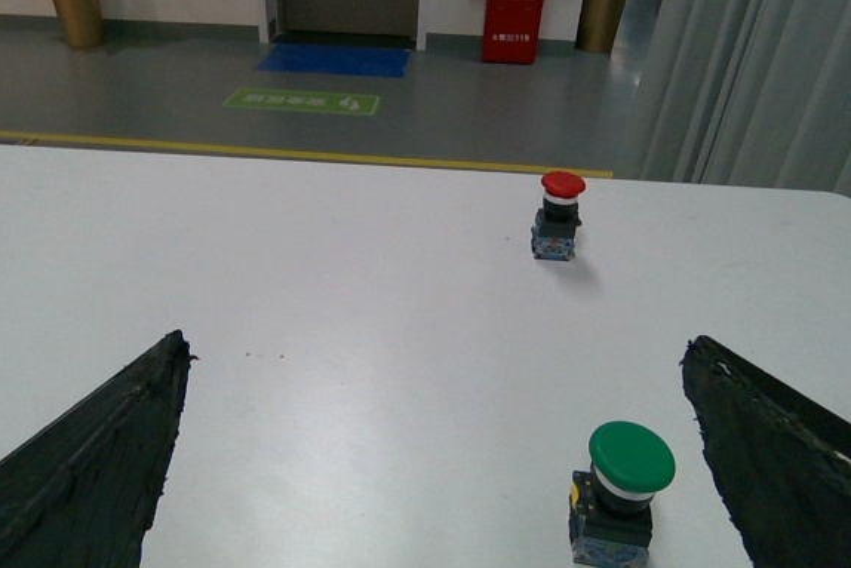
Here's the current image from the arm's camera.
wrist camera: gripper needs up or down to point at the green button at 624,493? Down
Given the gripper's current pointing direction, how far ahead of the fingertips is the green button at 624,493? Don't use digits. Nine centimetres
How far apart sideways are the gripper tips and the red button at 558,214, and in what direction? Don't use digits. Right by fifteen centimetres
